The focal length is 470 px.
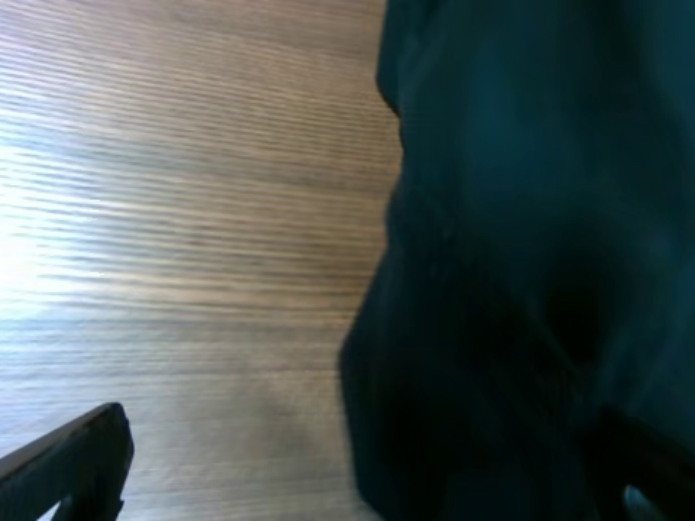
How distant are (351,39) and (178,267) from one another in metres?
0.107

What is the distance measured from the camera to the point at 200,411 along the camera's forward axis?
162 mm

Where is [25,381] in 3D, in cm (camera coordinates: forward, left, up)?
(14.9, 10.1, -3.8)

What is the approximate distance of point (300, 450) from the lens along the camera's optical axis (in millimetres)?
171

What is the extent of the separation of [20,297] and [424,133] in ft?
0.503

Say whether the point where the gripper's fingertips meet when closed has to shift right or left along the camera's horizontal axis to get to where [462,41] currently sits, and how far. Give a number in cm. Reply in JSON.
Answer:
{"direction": "right", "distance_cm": 4.6}

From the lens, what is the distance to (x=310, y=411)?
0.564ft

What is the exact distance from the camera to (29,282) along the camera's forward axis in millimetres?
150

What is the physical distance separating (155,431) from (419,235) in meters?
0.118

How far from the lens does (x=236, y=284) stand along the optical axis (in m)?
0.167

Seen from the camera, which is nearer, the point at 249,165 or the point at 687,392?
the point at 249,165

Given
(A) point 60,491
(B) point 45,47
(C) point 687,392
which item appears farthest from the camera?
(C) point 687,392

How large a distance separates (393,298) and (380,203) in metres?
0.037

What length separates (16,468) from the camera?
67 millimetres

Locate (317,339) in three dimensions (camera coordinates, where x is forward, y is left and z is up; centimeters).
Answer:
(17.4, 1.1, -2.9)

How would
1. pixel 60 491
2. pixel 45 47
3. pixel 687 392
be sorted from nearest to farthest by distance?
pixel 60 491 < pixel 45 47 < pixel 687 392

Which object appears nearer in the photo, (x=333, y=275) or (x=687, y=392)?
(x=333, y=275)

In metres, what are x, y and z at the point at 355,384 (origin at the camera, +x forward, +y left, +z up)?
(0.177, -0.003, -0.047)

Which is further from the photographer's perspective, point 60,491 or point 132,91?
point 132,91

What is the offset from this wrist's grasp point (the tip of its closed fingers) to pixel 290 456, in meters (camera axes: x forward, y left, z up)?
(0.074, 0.022, -0.037)

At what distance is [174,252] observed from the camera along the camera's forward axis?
0.531ft

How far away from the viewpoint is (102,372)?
155mm

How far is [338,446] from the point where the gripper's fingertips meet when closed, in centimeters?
8.7

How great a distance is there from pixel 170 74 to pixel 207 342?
0.093 meters

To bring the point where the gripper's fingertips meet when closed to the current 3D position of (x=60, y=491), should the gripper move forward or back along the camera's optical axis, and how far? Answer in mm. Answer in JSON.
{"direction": "back", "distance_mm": 20}

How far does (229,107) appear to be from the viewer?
6.62 inches
